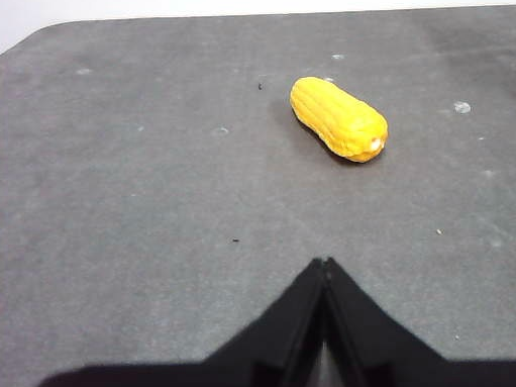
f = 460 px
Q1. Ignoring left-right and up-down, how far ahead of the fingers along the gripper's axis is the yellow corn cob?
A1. Roughly 9.8 inches

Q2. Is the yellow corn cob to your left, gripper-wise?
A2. No

